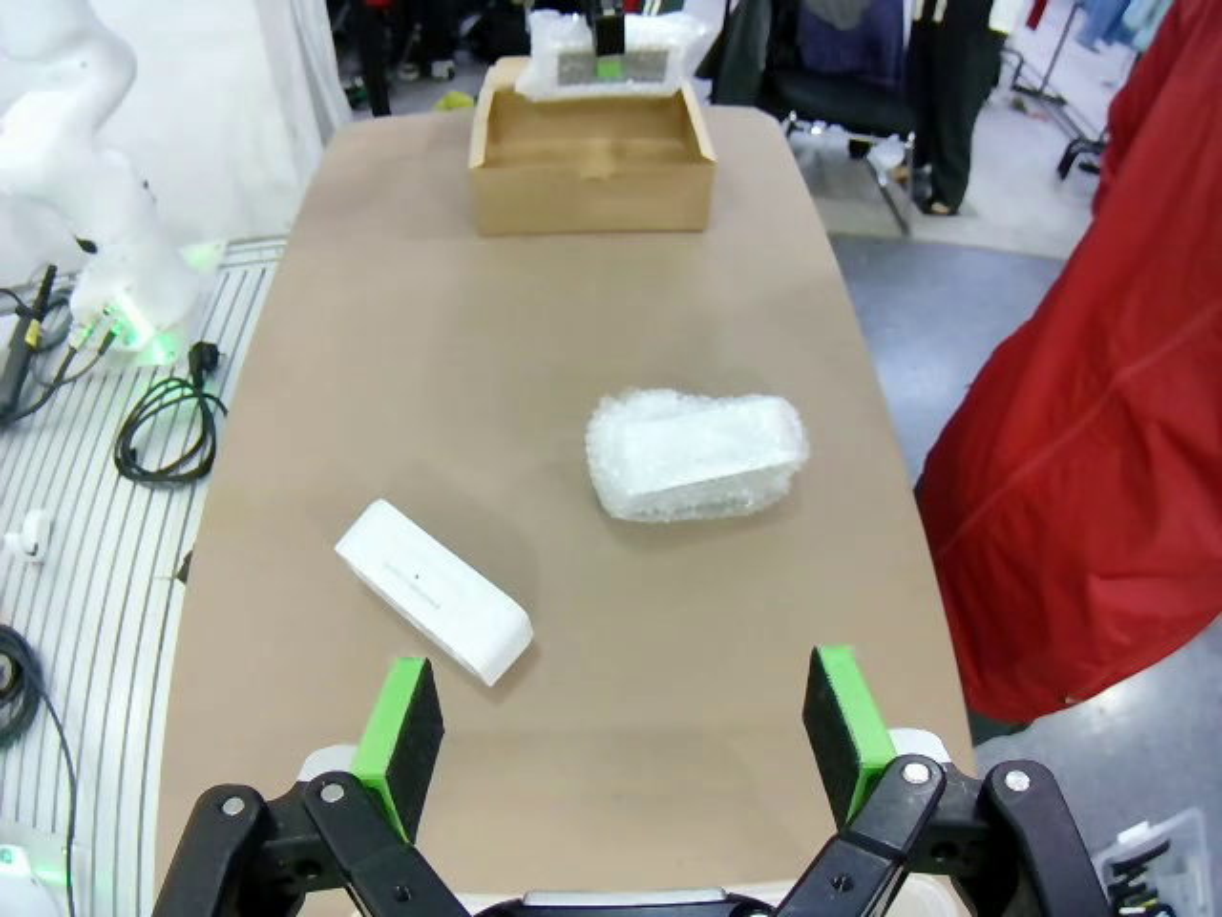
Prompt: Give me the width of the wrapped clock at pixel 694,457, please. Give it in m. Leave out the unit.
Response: 0.089

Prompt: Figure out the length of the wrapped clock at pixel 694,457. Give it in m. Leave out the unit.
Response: 0.155

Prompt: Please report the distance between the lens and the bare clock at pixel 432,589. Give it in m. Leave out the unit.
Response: 0.417

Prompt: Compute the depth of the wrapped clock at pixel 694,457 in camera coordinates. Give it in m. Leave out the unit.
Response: 0.463

